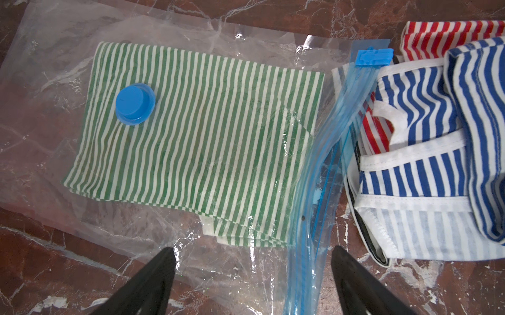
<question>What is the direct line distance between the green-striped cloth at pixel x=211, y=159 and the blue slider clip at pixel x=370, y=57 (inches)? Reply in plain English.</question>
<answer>The segment joining the green-striped cloth at pixel x=211, y=159 and the blue slider clip at pixel x=370, y=57 has a length of 7.8 in.</answer>
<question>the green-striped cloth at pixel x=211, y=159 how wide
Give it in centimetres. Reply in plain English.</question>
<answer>The green-striped cloth at pixel x=211, y=159 has a width of 19.0 cm.</answer>
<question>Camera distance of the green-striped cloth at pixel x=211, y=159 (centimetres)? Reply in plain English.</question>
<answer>The green-striped cloth at pixel x=211, y=159 appears at a camera distance of 21.7 cm.</answer>
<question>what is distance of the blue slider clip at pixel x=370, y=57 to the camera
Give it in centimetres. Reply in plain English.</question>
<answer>The range from the camera to the blue slider clip at pixel x=370, y=57 is 17.6 cm.</answer>
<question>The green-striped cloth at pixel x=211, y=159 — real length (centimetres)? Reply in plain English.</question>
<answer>The estimated length of the green-striped cloth at pixel x=211, y=159 is 29.2 cm.</answer>
